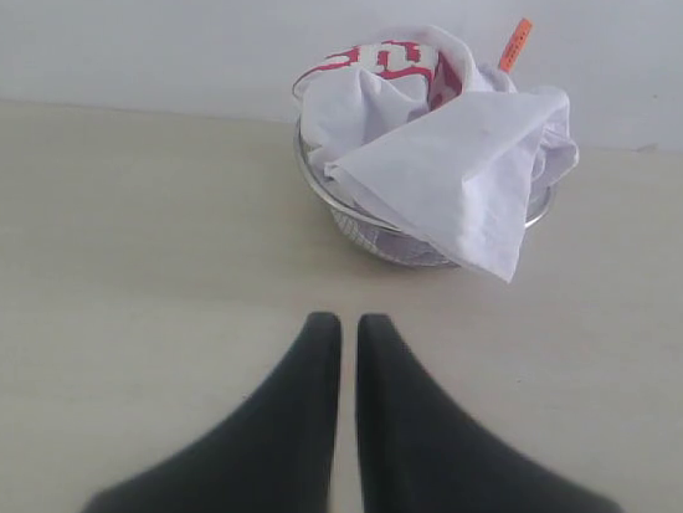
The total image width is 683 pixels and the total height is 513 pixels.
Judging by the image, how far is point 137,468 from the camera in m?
0.32

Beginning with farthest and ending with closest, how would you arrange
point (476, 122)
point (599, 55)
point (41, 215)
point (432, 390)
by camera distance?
1. point (599, 55)
2. point (41, 215)
3. point (476, 122)
4. point (432, 390)

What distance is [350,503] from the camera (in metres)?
0.33

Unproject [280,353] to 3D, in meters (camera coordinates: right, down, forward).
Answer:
(-0.038, 0.060, 0.389)

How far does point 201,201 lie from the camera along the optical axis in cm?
52.5

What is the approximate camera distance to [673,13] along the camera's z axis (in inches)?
22.97

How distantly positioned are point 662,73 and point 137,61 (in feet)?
1.79

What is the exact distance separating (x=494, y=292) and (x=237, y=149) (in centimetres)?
30.0

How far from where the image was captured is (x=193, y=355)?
0.38 m

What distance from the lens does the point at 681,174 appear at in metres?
0.64

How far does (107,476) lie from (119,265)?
0.17m

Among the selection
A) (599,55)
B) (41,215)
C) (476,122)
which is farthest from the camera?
(599,55)

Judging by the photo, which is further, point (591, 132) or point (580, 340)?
point (591, 132)

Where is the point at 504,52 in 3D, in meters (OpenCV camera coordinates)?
(0.151, -0.188, 0.552)

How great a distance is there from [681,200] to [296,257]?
39.1cm

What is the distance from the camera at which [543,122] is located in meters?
0.40

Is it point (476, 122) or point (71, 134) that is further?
point (71, 134)

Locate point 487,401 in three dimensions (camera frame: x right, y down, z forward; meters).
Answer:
(0.087, 0.086, 0.368)

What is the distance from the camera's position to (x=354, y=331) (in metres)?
0.10

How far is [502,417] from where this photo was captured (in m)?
0.36

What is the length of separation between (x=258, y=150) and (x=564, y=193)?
305 mm

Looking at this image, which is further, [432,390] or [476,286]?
[476,286]

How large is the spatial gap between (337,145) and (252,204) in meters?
0.13
